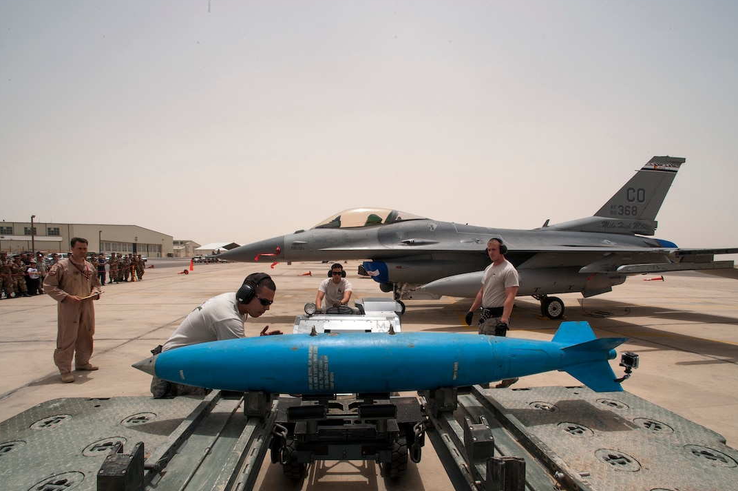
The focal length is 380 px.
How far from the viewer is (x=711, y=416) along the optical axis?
407cm

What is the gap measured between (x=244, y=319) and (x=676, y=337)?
9.04 meters

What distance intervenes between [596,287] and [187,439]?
1002 centimetres

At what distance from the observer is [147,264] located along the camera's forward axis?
190 feet

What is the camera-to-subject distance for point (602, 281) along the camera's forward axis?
31.7 ft

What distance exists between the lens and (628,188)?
39.0ft

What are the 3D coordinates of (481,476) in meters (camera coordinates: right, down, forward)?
(0.64, 1.32, 2.16)

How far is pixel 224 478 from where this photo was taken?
7.04 feet

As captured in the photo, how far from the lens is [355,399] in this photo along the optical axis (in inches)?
136

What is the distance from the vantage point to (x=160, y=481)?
86.0 inches

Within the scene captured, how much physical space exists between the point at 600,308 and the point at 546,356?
1105 centimetres

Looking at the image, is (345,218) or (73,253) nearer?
(73,253)

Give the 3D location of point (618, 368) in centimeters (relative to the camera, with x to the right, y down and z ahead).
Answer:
(377, 187, 573)

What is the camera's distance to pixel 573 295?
1873cm

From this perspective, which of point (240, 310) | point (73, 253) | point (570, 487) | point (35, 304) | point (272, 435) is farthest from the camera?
point (35, 304)

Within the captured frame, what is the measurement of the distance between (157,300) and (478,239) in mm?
11022

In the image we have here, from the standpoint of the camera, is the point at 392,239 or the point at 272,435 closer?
the point at 272,435

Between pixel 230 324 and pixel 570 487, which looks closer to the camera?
pixel 570 487

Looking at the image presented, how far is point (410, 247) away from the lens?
989 centimetres

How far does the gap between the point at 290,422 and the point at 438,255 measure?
7.72 metres

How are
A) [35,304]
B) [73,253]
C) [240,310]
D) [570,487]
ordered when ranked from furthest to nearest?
[35,304] > [73,253] > [240,310] > [570,487]

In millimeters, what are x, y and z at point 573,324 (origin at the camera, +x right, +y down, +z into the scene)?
(2001, 768, 3701)

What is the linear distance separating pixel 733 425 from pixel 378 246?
725 cm
